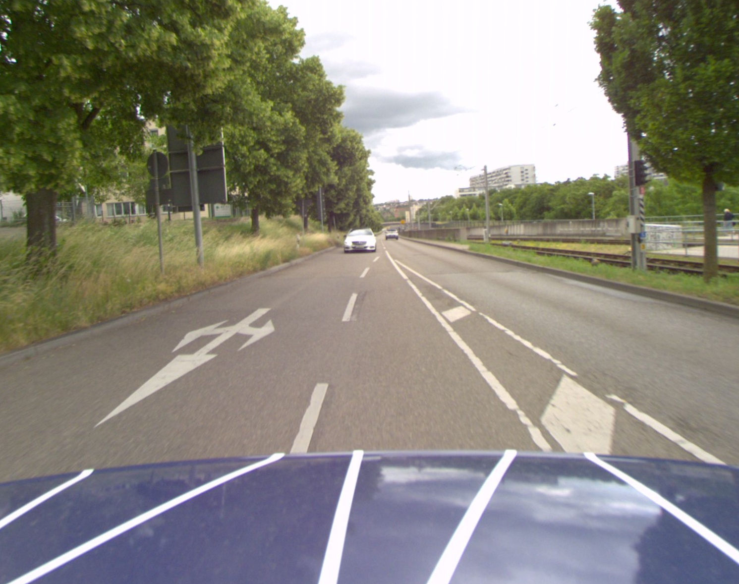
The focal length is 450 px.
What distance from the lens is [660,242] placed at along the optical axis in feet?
73.4

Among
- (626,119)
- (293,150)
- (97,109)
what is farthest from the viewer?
(293,150)

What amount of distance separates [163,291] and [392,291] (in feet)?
16.6

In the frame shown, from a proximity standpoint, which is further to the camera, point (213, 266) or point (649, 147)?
point (213, 266)

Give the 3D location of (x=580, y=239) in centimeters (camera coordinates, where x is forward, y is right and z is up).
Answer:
(3520, 1634, 422)

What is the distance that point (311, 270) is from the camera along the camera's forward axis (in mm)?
17200

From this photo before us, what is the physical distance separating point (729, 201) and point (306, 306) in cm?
3825

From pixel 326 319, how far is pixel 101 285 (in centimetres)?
538

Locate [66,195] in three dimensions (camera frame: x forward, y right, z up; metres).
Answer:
(7.50, -5.25, 1.67)

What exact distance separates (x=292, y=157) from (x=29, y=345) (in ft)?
52.4

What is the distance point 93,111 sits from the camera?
659 cm

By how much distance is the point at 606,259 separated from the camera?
2049 centimetres

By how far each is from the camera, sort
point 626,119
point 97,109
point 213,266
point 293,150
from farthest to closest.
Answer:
point 293,150 > point 213,266 > point 626,119 > point 97,109

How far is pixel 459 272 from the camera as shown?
1456cm

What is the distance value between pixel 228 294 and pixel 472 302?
608 centimetres

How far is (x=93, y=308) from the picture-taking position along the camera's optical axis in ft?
26.2

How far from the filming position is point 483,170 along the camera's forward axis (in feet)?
146

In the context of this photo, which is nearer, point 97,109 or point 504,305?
point 97,109

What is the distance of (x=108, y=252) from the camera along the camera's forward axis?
1090 centimetres

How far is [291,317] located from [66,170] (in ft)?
14.0

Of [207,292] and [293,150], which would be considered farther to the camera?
[293,150]

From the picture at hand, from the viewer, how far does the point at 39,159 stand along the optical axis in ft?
20.4

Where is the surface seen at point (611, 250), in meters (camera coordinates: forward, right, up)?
(24.68, 13.05, 2.35)
